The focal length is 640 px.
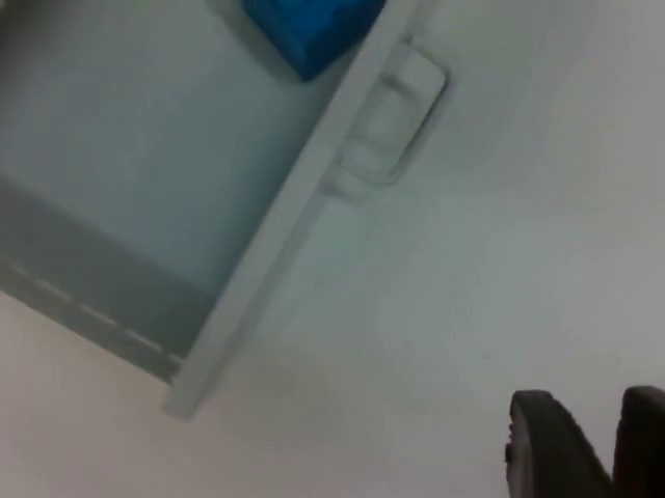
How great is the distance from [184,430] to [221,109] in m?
0.166

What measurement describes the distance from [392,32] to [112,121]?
0.163 meters

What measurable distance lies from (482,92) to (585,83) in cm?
5.0

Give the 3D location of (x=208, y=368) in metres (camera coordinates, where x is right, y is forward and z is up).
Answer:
(-0.048, 0.240, -0.041)

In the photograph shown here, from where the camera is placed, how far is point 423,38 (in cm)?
33.3

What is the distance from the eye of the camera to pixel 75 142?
32.6 cm

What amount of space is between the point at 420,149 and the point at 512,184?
0.049 metres

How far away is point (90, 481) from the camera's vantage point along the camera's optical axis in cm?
31.8

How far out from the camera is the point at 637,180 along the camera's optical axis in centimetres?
31.2

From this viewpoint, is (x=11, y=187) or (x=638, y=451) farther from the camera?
(x=11, y=187)

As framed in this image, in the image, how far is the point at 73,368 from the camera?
0.327 meters

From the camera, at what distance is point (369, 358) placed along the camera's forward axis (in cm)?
31.2

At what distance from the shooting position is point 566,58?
1.065ft

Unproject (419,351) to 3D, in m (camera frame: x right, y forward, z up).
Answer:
(0.040, 0.310, -0.044)

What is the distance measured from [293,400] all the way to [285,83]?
0.535ft

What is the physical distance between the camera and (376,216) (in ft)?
1.055

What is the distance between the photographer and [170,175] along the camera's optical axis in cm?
33.3

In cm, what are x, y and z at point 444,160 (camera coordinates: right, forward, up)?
(5.4, 32.3, 5.1)

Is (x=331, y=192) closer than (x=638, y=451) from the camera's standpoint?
No

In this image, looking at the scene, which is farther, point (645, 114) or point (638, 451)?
point (645, 114)
